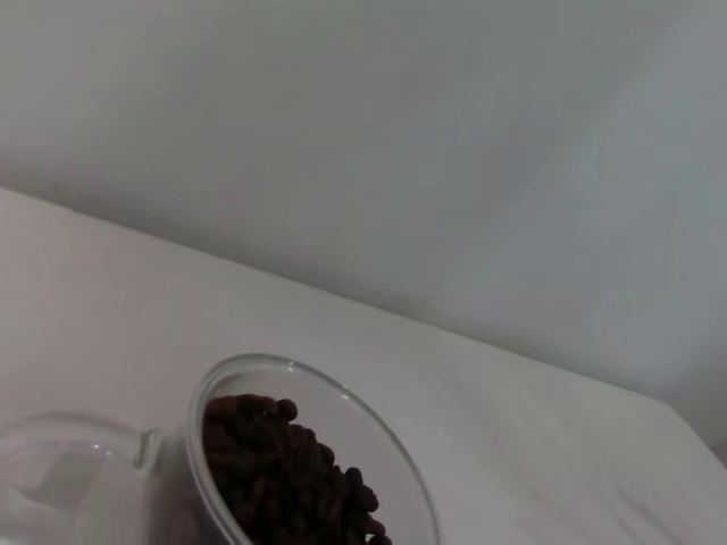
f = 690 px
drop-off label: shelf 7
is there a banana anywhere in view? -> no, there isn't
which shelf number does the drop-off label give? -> shelf 7
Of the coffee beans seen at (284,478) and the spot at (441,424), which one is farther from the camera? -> spot at (441,424)
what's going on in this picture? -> a clear, round-rimmed container holding small dark brown beans sits on a white surface near a plain pale wall, with another clear object partly visible at the left.
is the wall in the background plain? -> yes, it's plain
